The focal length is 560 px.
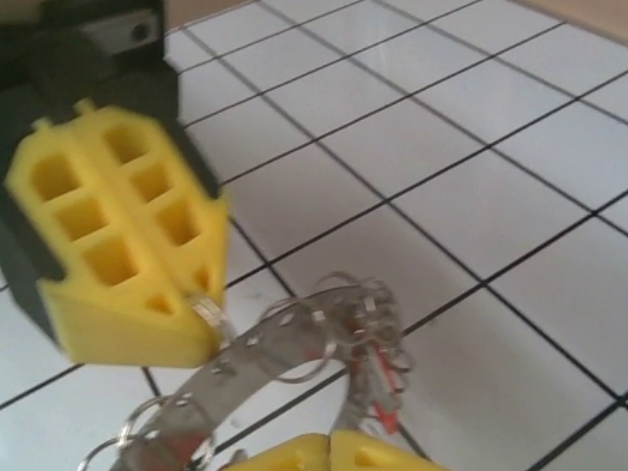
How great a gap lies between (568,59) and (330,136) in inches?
9.26

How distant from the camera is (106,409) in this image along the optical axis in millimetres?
312

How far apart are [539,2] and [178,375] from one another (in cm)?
54.4

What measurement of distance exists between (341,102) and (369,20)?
16.4 cm

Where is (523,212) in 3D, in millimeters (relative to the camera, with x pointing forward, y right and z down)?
(383, 144, -16)

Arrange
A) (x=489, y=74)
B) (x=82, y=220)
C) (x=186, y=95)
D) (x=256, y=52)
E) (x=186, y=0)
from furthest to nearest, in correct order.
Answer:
(x=186, y=0)
(x=256, y=52)
(x=186, y=95)
(x=489, y=74)
(x=82, y=220)

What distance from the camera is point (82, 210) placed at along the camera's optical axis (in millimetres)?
130

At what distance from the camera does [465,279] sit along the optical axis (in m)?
0.347

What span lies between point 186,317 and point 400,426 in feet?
0.628

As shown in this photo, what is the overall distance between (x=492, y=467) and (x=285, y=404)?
11.1cm

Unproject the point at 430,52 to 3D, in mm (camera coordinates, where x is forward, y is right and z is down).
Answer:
(552, 114, -179)

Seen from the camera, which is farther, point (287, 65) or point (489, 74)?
point (287, 65)

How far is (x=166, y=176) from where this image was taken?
5.61 inches

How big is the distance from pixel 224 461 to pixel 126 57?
0.666ft

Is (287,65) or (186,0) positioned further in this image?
(186,0)

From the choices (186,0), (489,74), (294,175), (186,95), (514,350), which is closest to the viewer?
(514,350)

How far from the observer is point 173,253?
0.132m

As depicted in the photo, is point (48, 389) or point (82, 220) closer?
point (82, 220)

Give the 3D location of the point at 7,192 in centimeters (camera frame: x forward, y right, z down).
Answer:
(12.3, -6.8, -0.9)

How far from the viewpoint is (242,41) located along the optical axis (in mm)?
621

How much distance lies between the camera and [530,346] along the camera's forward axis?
1.010 ft

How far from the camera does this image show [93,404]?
315 mm

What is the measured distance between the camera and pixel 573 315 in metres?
0.318
